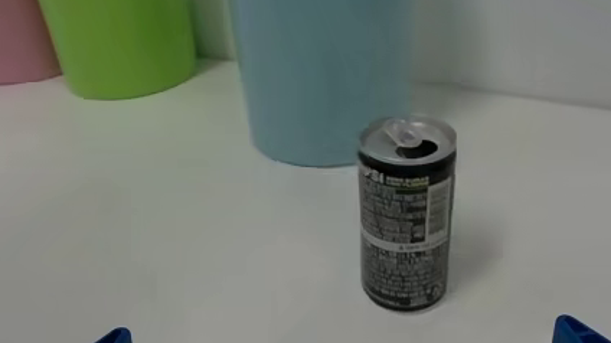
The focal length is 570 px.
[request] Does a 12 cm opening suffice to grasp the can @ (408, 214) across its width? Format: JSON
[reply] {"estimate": true}
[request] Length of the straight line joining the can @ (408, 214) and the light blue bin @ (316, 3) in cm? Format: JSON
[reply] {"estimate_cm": 18.9}
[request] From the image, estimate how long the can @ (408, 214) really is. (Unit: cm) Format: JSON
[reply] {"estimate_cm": 10.9}
